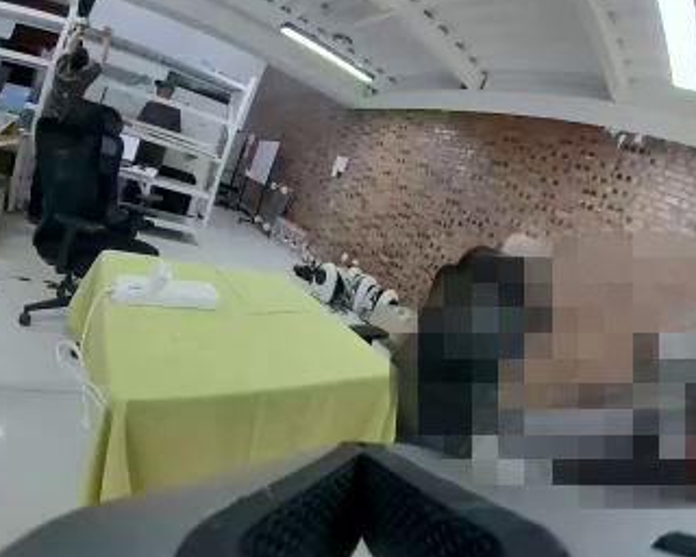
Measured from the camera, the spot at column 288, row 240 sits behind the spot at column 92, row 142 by 3.54 m.
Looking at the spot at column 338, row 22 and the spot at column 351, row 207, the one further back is the spot at column 351, row 207.
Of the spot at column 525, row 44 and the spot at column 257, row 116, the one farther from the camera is the spot at column 257, row 116.
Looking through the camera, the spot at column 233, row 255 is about 3.76 m away.
